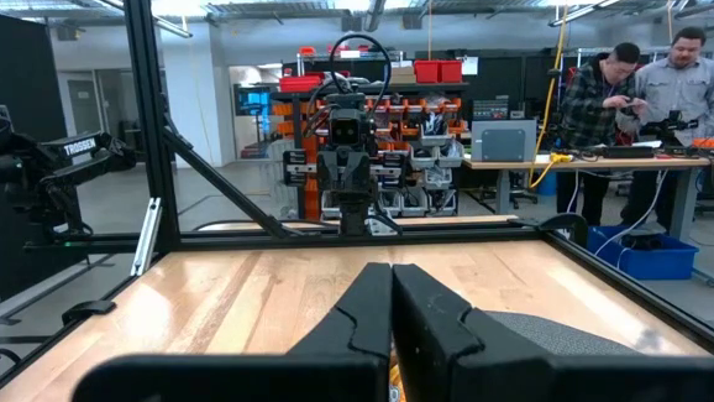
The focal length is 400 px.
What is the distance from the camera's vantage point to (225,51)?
15.719ft

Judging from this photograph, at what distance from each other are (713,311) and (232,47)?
4.878 metres

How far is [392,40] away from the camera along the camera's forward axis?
469.9 centimetres

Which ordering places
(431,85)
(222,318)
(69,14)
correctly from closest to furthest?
1. (222,318)
2. (431,85)
3. (69,14)

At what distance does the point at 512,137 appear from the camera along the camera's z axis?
2163 millimetres

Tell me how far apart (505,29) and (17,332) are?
5.089m

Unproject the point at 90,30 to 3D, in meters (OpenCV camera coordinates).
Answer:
(-3.032, -1.942, 4.554)

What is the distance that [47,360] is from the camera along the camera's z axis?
17.09 inches

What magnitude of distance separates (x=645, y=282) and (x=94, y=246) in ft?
8.716

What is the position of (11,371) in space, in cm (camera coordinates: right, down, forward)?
(-35.8, 17.7, 41.3)

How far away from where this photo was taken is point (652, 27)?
15.278ft

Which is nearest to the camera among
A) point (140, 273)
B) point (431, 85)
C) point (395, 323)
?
point (395, 323)

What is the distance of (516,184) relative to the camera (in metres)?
2.706

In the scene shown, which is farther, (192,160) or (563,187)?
(563,187)

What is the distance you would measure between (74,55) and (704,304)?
5984 millimetres

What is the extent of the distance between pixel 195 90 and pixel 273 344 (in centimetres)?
485.5

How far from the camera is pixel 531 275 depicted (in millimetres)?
610

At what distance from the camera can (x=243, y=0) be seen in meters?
4.592

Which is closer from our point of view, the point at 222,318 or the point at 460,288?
the point at 222,318

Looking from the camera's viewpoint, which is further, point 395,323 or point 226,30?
point 226,30

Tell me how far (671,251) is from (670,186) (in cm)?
44.0

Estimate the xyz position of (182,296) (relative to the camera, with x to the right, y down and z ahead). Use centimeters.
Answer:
(-25.2, 13.7, 58.1)

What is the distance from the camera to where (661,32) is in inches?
183.67
